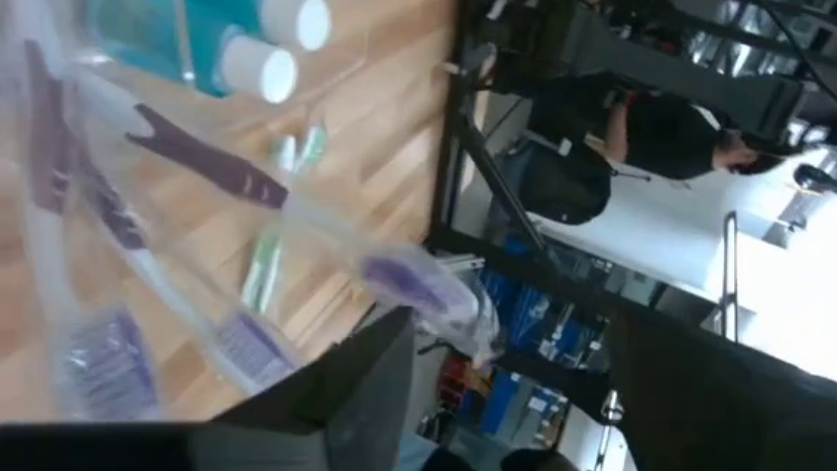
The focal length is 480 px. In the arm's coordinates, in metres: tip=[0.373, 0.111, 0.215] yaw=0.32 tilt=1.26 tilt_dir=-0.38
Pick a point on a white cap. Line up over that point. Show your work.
White cap: at (259, 66)
Where the gripper would land: left of the image
Gap right in the image: about 0.071 m
Gap up in the image: about -0.018 m
Image right, in the arm's axes = (cos(yaw), sin(yaw)) = (cos(0.32), sin(0.32)) = (0.949, 0.315)
Image up, in the arm's axes = (-sin(yaw), cos(yaw)) = (-0.315, 0.949)
Move = gap right * image right + gap up * image up = 0.071 * (0.949, 0.315) + (-0.018) * (-0.315, 0.949) = (0.073, 0.005) m
New position = tip + move = (0.373, 0.111) + (0.073, 0.005) = (0.446, 0.116) m
Length of the move = sqrt(0.073^2 + 0.005^2) = 0.073 m
Already lined up (within 0.02 m)? 0.073 >= 0.02, so no
